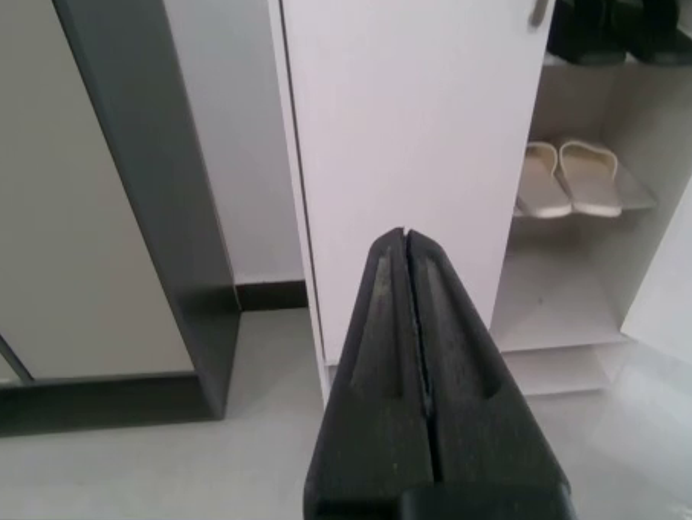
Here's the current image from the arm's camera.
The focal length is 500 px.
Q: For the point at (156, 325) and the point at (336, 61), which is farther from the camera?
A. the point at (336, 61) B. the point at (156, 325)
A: B. the point at (156, 325)
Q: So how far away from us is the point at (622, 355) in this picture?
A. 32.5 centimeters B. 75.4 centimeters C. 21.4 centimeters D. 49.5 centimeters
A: B. 75.4 centimeters
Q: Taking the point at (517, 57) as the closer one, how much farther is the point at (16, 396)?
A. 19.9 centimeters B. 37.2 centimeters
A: B. 37.2 centimeters
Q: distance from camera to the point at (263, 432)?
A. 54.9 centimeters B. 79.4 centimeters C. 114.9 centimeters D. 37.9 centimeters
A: B. 79.4 centimeters
